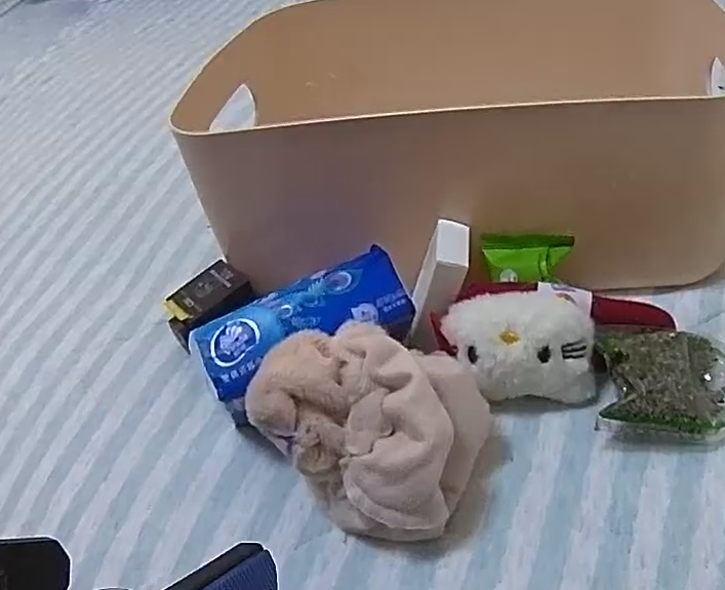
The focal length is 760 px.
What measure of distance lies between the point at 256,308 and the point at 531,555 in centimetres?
15.4

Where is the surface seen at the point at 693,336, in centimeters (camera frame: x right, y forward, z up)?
(14.7, 31.8, -1.7)

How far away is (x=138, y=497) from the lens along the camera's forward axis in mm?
346

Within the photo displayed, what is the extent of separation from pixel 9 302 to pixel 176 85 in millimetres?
293

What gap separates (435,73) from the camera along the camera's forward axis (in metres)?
0.516

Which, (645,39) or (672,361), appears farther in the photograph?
(645,39)

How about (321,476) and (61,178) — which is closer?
(321,476)

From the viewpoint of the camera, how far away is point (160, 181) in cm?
56.6

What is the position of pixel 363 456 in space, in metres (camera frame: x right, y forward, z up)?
(0.000, 0.280, -0.059)

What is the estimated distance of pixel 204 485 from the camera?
1.130 feet

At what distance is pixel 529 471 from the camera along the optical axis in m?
0.312

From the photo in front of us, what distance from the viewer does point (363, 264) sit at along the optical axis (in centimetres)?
33.5

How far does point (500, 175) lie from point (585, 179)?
0.038 metres

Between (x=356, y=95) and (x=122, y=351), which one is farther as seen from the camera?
(x=356, y=95)

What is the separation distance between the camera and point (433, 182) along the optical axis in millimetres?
349

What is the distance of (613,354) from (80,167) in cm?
47.5

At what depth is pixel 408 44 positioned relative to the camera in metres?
0.509

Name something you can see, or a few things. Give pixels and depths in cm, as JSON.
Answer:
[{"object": "white box", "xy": [445, 280], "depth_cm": 34.6}]
